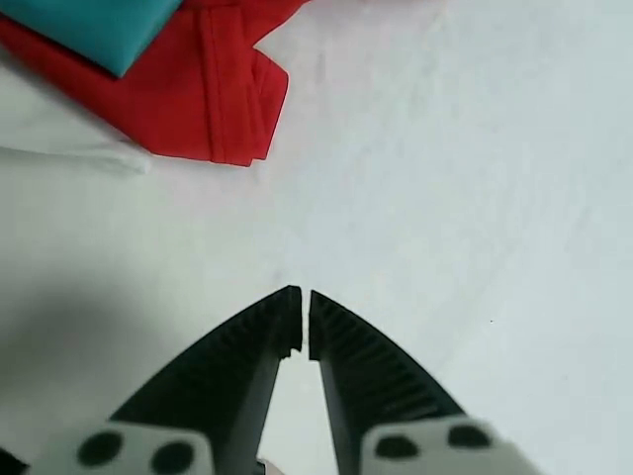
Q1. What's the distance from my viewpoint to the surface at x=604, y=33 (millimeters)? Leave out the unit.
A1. 206

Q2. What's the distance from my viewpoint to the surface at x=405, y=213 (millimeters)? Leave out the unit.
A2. 213

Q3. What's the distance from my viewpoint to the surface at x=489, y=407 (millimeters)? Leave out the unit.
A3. 236

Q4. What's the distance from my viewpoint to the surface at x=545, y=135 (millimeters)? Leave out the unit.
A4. 212

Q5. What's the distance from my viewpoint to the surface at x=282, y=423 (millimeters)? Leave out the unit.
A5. 226

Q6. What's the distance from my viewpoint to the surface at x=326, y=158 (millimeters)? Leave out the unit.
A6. 205

